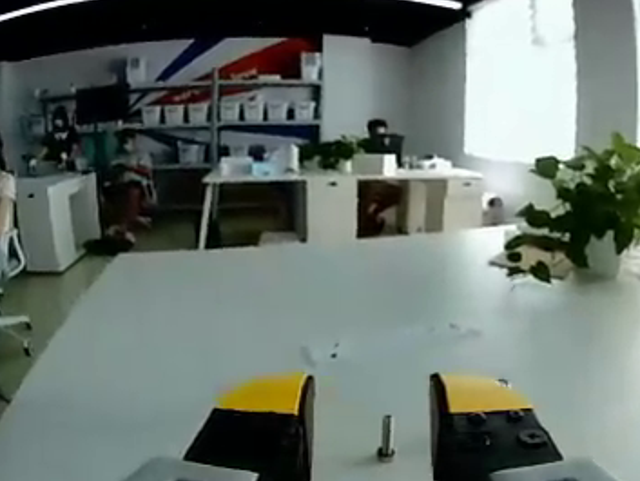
1. Report the depth value at the surface at (604,144). Reply in plain English.
The surface at (604,144) sits about 2.11 meters away.
2. Let me know the depth of the surface at (590,51). Reply in plain English.
2.09 meters from the camera.
3. Now determine: the surface at (513,175) or the surface at (577,347), which is farther from the camera? Reply in plain English.
The surface at (513,175) is more distant.
4. Depth comparison between the surface at (194,37) and the surface at (87,213): which is farther? Reply in plain English.
That would be the surface at (194,37).
5. Looking at this photo, what's the depth of the surface at (106,57)? Reply in plain English.
It's roughly 3.98 meters from the lens.
6. how far is it the surface at (604,144) to the surface at (577,347)
Reply in plain English.
Best guess: 2.45 meters.
7. How far would I have to move to get from the surface at (87,213) to the surface at (194,37) in a straight line? Reply in plain English.
Approximately 2.59 meters.
